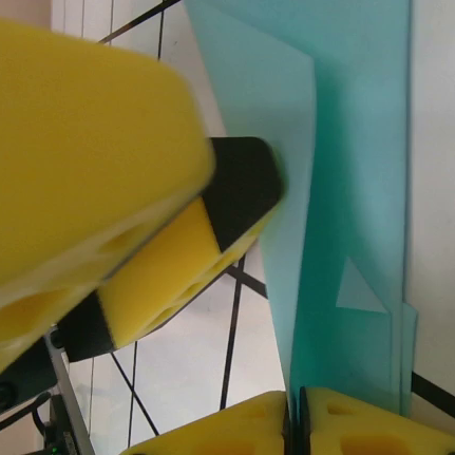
Input: How far would the fingers have to move in a straight line to touch the paper at x=358, y=157 (millimeters)? Just the number.
Output: 58
